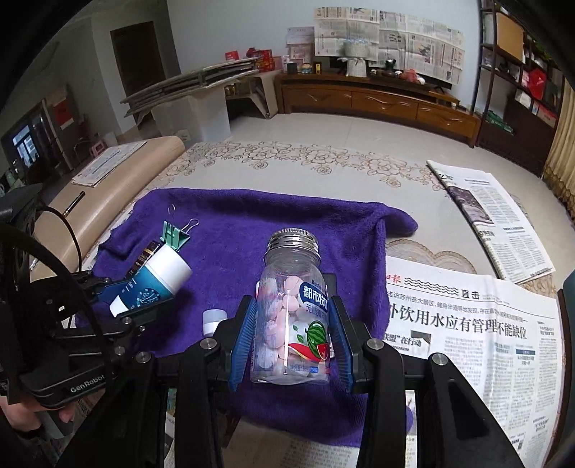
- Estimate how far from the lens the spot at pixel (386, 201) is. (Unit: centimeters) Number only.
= 28.3
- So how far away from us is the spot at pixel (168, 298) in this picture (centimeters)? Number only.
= 15.2
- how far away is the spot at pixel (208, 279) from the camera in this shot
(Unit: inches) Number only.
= 8.7
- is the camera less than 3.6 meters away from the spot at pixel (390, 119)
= Yes.
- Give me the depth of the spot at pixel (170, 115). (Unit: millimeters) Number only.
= 1168
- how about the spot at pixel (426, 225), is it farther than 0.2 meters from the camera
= Yes.
